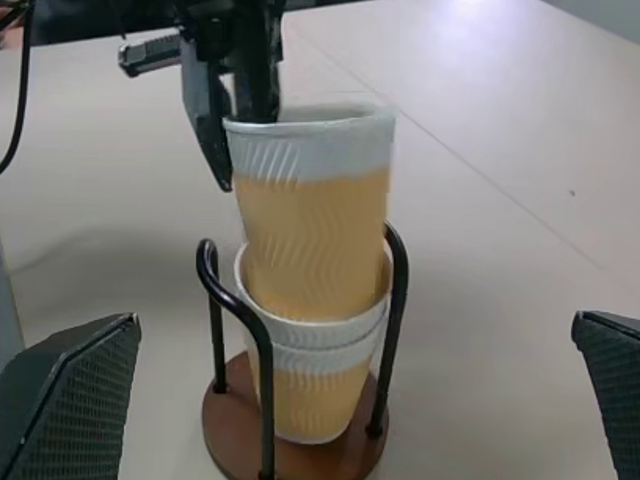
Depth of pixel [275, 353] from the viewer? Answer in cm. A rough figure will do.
26 cm

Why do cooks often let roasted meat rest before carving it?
Resting helps the meat keep more of its juices when it is cut.

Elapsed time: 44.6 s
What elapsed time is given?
The elapsed time given is 44.6 s.

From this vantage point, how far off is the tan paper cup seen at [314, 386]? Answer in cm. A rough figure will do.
27 cm

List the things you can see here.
There are stacked paper cups, a holder with black bars and a brown base, a black gripper, a dark cable, a pale surface and two dark textured gripper fingers at the edges.

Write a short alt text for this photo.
A robot gripper handling a paper cup above a cup holder.

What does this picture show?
A black gripper holds a tan and white paper cup at the top of a stack in a holder with black bars and a round brown base, on a pale surface.

